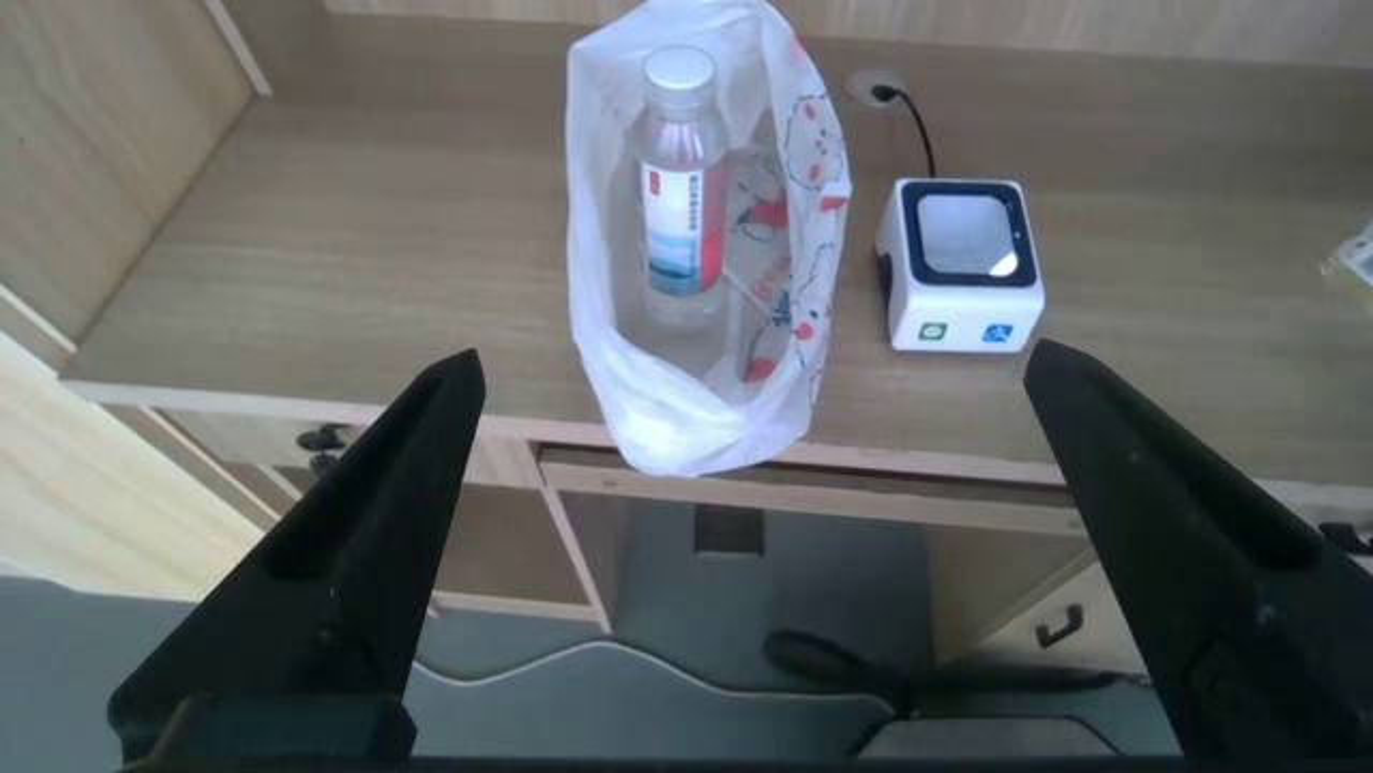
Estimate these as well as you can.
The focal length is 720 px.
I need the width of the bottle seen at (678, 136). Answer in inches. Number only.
2.0
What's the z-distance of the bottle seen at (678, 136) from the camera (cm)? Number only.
37.4
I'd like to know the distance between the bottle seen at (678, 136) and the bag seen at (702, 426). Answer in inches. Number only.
6.1
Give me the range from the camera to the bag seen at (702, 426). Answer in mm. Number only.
402
